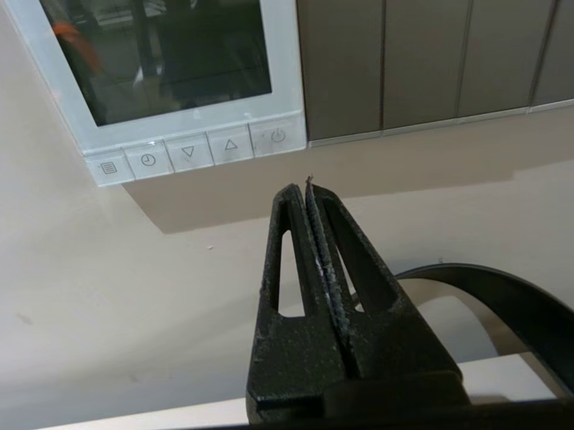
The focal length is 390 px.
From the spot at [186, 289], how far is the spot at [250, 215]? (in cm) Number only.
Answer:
6.4
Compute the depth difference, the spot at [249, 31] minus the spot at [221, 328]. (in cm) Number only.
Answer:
-12.1
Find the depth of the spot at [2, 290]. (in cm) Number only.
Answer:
19.4
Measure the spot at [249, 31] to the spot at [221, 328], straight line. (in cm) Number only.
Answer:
18.1
